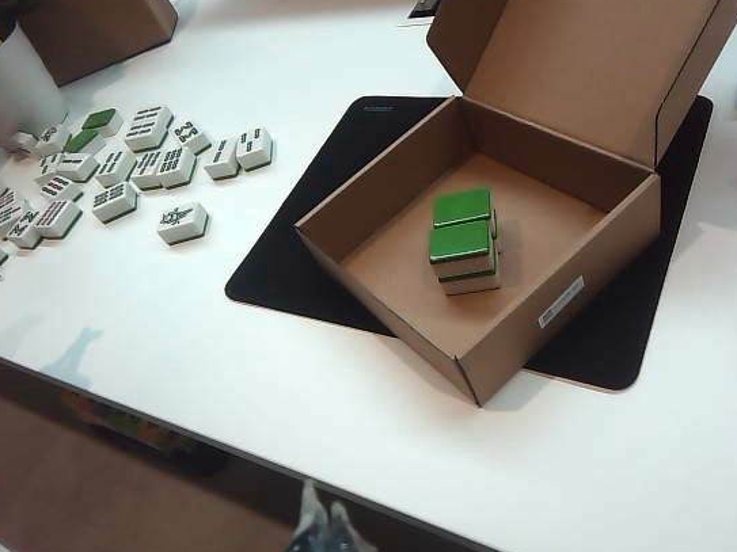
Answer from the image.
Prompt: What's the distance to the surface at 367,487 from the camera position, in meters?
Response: 0.404m

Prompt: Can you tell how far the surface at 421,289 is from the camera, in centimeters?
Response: 48.8cm

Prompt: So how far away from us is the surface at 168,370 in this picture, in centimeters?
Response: 53.7cm

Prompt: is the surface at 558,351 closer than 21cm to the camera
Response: No

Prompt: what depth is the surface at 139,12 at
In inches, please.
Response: 38.3in

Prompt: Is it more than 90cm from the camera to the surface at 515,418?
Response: No

